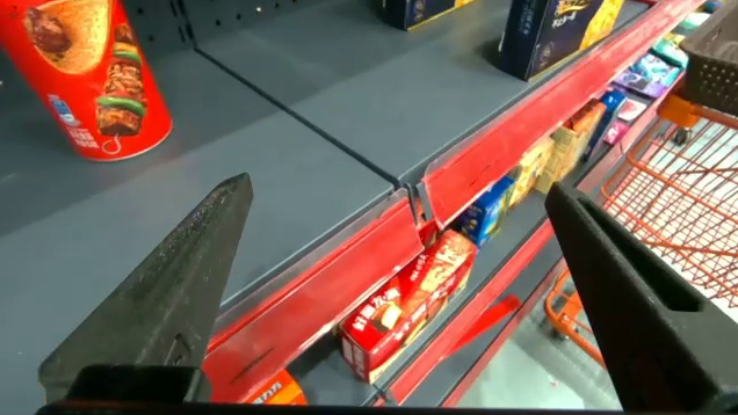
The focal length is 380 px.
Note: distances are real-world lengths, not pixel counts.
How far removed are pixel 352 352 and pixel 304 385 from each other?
3.90 inches

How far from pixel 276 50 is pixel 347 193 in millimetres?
212

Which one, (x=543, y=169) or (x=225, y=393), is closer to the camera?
(x=225, y=393)

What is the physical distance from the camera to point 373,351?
494 mm

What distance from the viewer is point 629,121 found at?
0.88 metres

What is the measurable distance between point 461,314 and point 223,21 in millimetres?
553

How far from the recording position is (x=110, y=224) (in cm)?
22.8

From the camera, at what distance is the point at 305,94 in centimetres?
32.5

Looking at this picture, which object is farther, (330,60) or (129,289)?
(330,60)

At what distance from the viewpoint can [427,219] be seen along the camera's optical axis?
0.26 meters

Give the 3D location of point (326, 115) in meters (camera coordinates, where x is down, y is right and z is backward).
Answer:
(-0.072, -0.033, -0.303)

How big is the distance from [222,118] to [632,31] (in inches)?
18.47

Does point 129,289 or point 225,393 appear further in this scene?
point 225,393

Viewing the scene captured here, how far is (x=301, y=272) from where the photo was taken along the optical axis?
0.20 metres

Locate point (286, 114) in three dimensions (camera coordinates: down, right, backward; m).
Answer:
(-0.073, -0.066, -0.306)

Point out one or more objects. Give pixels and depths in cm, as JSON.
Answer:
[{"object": "shelf", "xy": [288, 150], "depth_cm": 27.5}]

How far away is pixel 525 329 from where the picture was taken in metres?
1.12

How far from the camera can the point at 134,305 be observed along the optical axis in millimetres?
78
